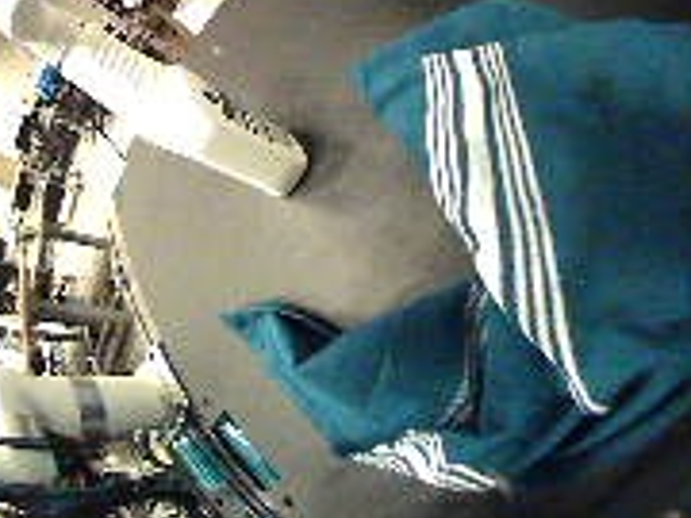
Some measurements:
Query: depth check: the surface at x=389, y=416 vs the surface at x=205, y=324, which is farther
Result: the surface at x=205, y=324
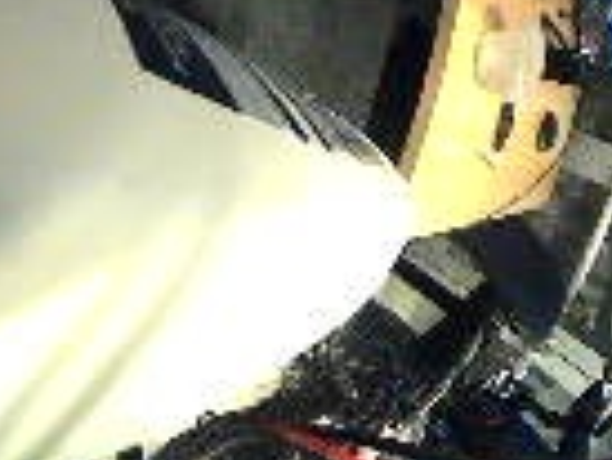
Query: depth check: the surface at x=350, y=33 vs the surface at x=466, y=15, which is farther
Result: the surface at x=466, y=15
